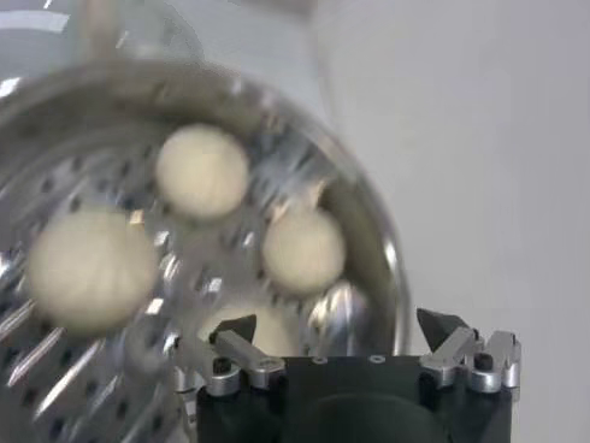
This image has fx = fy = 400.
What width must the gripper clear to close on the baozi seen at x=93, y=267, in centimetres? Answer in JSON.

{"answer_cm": 6.9}

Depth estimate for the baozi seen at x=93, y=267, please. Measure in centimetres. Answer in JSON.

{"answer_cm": 22.8}

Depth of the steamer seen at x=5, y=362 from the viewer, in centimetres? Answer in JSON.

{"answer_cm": 22.1}

